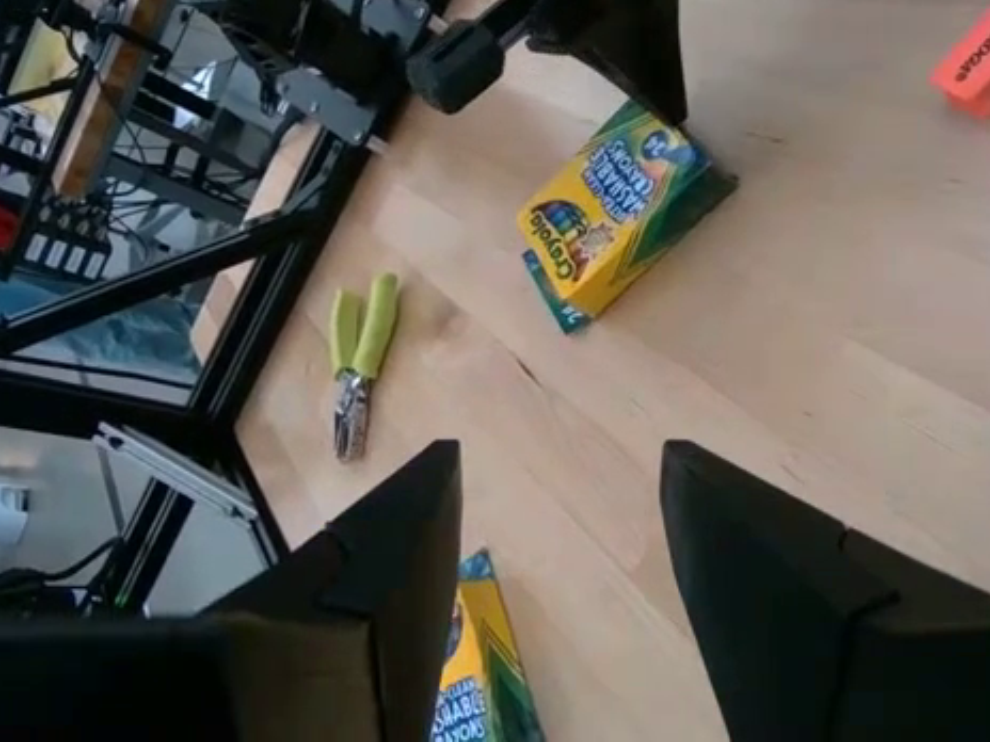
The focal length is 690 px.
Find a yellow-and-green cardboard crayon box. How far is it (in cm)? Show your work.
Location: (628, 197)
Endpoints: (537, 287), (685, 140)
Apparent span = √((685 - 537)² + (287 - 140)²) = 209 px
Actual span ≈ 10.7 cm
Distance from the camera = focal length × actual span / apparent span = 690 × 10.7 / 209 = 35.3 cm
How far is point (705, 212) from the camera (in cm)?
33.9
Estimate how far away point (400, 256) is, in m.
0.524
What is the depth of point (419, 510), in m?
0.078
